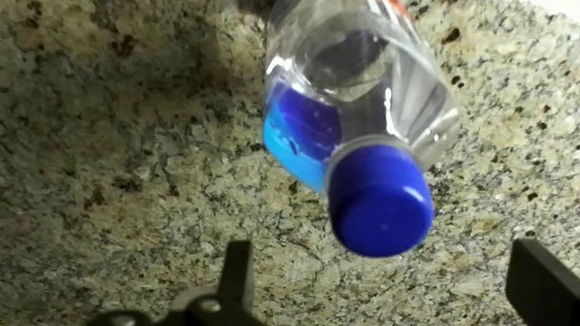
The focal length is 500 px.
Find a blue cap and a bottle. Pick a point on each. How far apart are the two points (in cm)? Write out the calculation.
Blue cap: pixel (381, 204), depth ≈ 13.7 cm
Bottle: pixel (360, 112), depth ≈ 16.5 cm
Offset in the image plane ≈ 3.1 cm
Depth offset = 16.5 - 13.7 = 2.8 cm
Total distance = √(offset in the image plane² + depth offset²) = √(3.1² + 2.8²) = 4.2 cm
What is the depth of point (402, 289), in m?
0.438
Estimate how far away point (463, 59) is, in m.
0.300
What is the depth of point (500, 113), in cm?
32.4
